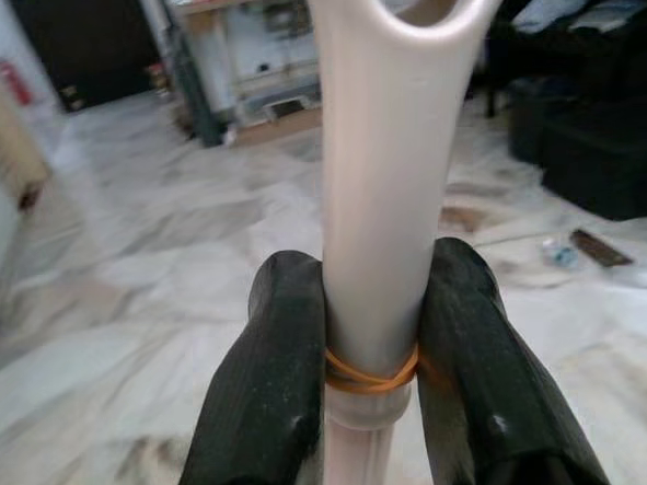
[request] Estimate how far pixel 337,177 lies from the broom handle at pixel 381,151 in the physical scene. (Unit: centimeters) A rough figure will do. Write numbers in words.
[reply] one centimetre
[request] What depth would a depth sensor at the camera report for the broom handle at pixel 381,151 in centimeters? A rough figure will do. Write numbers in words.
[reply] six centimetres
[request] How far is it from pixel 561,266 over to pixel 371,462 in centimeters? A rough figure will do. Write numbers in words.
[reply] one hundred twenty-seven centimetres
[request] Estimate the camera's range to pixel 337,177. (Unit: centimeters) A rough figure will do. Write numbers in words.
[reply] seven centimetres
[request] Would you say pixel 561,266 sits under 190 centimetres away from the camera?
[reply] yes
[request] Now find how far pixel 575,354 is from pixel 345,252. (Unit: centimeters) A rough figure will do. Write numbers in words.
[reply] one hundred nine centimetres
[request] Depth reading at pixel 345,252 in centimeters? A rough figure will do. Write numbers in words.
[reply] eight centimetres
